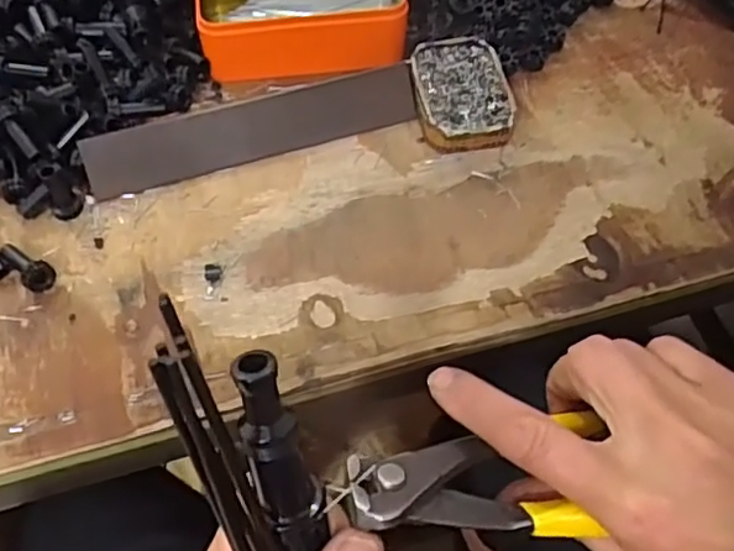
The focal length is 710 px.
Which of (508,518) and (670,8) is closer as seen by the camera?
(508,518)

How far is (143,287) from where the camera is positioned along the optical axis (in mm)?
419

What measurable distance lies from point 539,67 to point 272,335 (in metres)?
0.270

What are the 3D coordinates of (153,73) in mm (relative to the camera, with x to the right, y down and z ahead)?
(-142, -134, 474)

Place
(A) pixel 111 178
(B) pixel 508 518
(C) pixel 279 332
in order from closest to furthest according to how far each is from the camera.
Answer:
(B) pixel 508 518
(C) pixel 279 332
(A) pixel 111 178

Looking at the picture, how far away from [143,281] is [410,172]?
0.181 m

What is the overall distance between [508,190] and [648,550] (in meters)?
0.275

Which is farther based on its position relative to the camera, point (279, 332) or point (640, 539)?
point (279, 332)

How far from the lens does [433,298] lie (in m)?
0.416

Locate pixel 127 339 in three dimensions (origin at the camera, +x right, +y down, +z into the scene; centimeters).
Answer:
(-13.4, 3.6, 40.1)

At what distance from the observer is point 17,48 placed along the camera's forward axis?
482 millimetres

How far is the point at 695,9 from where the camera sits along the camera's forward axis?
53.5cm

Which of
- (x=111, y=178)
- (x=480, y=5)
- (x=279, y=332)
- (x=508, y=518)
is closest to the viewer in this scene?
(x=508, y=518)

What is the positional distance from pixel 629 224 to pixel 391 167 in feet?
0.506

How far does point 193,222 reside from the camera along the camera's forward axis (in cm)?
44.4

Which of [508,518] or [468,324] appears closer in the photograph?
[508,518]

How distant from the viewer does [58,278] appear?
41.9 cm

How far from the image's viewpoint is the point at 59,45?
0.477m

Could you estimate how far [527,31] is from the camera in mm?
510

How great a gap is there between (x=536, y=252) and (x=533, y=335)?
54 mm

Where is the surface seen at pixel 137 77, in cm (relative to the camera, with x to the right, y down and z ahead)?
(-15.5, -13.4, 48.4)

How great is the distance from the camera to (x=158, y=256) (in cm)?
43.0

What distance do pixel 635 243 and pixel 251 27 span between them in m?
0.292
